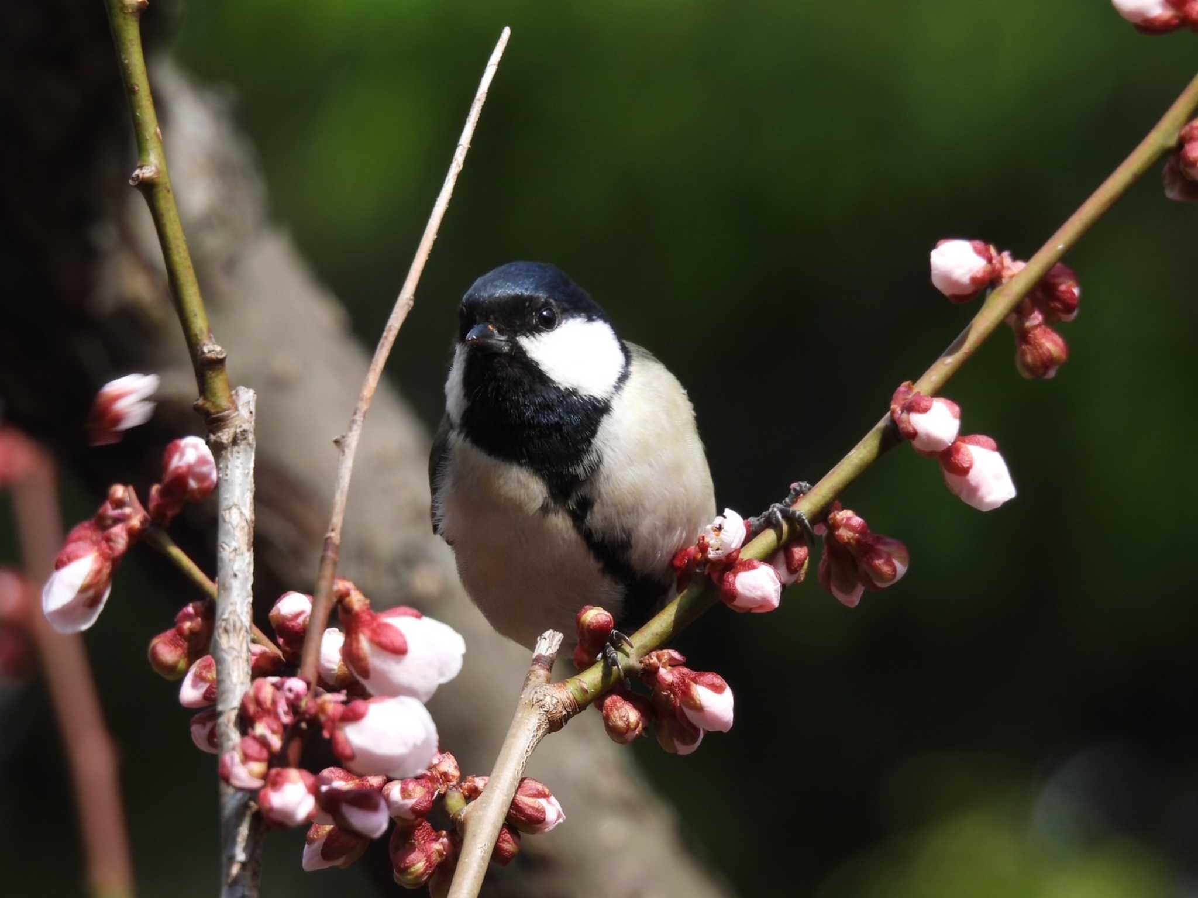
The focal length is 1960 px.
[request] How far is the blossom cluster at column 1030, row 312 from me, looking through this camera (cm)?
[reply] 31.5 cm.
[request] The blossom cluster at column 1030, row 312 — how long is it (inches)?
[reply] 1.0 in.
